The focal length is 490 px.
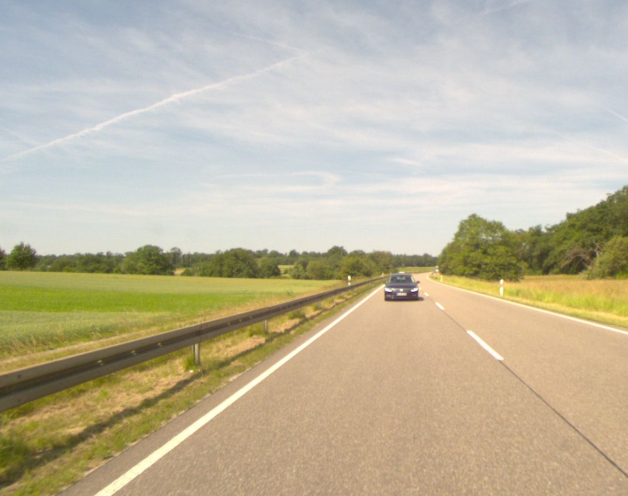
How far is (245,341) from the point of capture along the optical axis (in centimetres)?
1269

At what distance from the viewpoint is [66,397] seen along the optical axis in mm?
5172

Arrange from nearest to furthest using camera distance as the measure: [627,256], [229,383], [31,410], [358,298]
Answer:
[31,410]
[229,383]
[358,298]
[627,256]

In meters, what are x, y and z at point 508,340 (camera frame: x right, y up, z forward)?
(4.61, -2.16, 10.73)

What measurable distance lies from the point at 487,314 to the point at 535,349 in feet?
26.5

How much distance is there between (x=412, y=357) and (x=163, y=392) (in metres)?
4.38

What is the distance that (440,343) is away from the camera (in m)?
10.8

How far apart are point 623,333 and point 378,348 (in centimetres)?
645

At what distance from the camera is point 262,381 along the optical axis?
7.93 metres

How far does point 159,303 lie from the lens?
5314 cm

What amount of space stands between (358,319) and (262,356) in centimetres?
748

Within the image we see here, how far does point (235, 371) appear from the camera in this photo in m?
8.50

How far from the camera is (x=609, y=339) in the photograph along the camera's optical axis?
1037 centimetres

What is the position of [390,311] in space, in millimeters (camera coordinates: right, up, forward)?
(3380, -2660, 20092)

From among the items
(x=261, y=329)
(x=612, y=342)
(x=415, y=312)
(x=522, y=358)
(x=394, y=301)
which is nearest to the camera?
(x=522, y=358)

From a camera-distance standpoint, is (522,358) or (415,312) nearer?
(522,358)

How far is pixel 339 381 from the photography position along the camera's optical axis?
24.8 ft

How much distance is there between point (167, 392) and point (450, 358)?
4851 millimetres

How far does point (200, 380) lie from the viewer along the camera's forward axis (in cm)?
770

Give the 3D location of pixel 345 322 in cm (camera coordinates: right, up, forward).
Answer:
(123, -251, 1637)

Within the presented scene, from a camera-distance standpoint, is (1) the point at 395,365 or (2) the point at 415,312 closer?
(1) the point at 395,365

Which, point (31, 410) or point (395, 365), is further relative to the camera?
point (395, 365)

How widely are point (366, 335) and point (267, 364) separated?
4090mm
